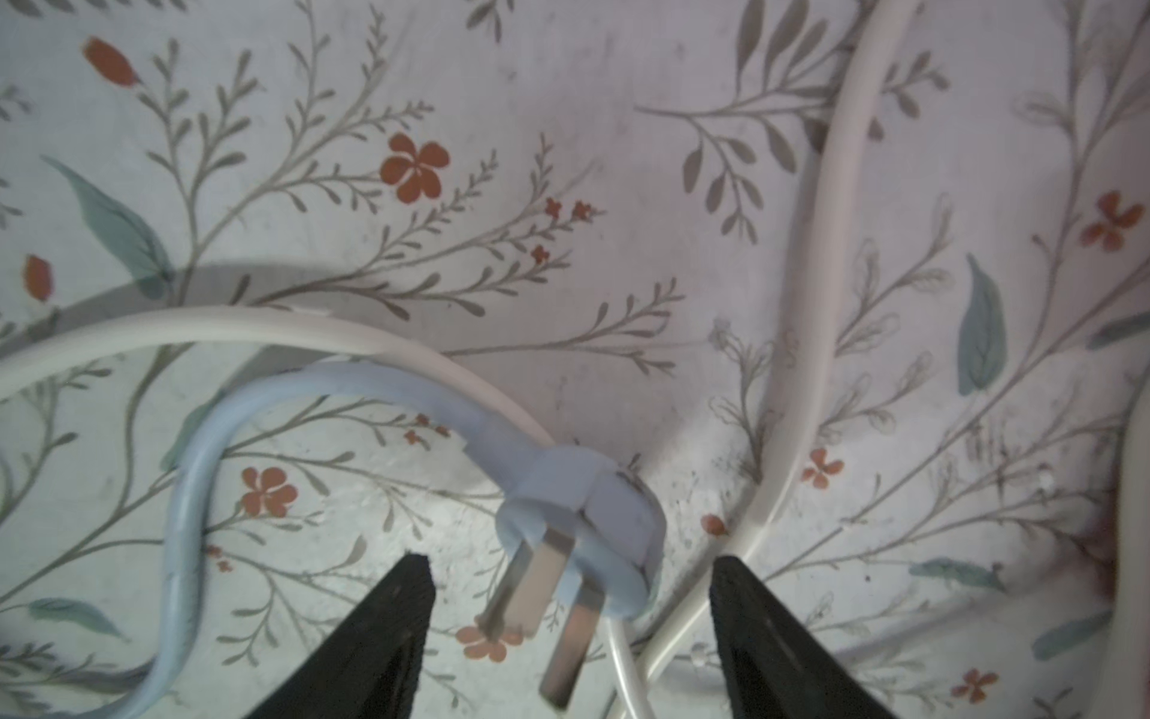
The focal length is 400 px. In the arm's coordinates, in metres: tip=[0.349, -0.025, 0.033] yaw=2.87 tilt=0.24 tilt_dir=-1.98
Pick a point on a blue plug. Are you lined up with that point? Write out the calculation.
Blue plug: at (585, 528)
Going straight down, the gripper lands at: (572, 581)
Error right in the picture ≈ 0.001 m
Error up in the picture ≈ 0.023 m
Picture right, in the arm's axes = (cos(yaw), sin(yaw)) = (cos(2.87), sin(2.87)) = (-0.963, 0.268)
Picture up, in the arm's axes = (-sin(yaw), cos(yaw)) = (-0.268, -0.963)
Move = error right × picture right + error up × picture up = 0.001 × (-0.963, 0.268) + 0.023 × (-0.268, -0.963) = (-0.007, -0.022) m
Goal = tip + move = (0.349, -0.025) + (-0.007, -0.022) = (0.342, -0.047) m
Distance to move = √((-0.007)² + (-0.022)²) = 0.023 m
Lined up (within 0.02 m)? 0.023 ≥ 0.02, so no
